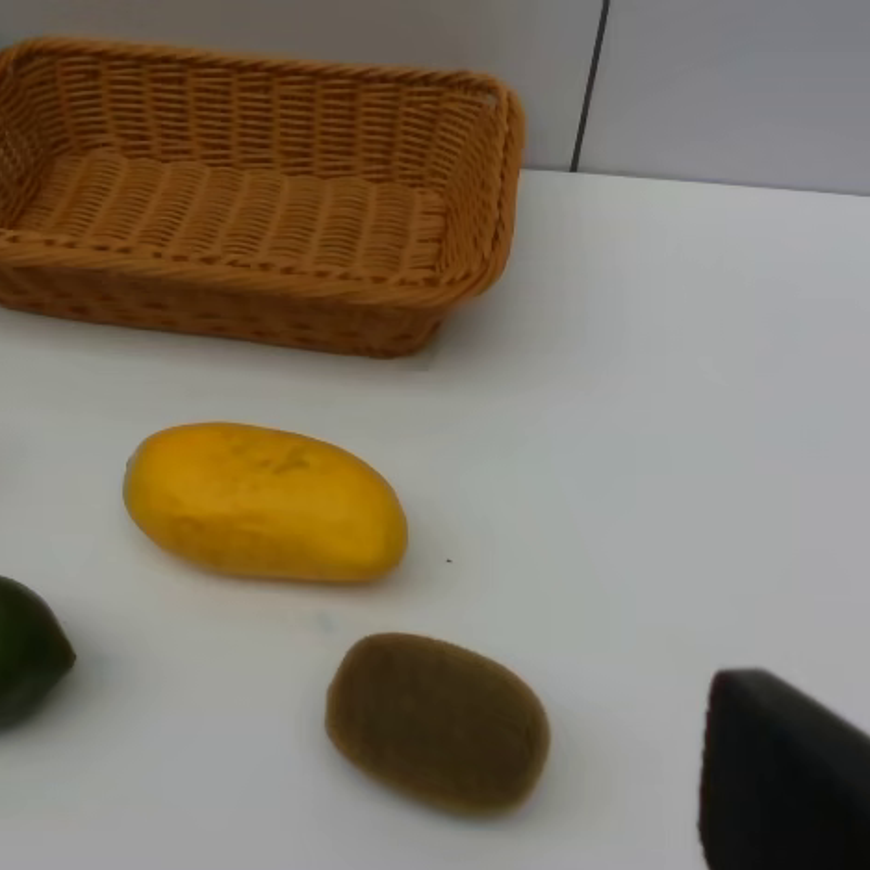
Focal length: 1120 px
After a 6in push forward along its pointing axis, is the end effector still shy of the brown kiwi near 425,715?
yes
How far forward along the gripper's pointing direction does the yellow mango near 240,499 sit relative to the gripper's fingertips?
Looks like 29.6cm.
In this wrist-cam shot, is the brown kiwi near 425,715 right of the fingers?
yes
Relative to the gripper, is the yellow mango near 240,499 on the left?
yes
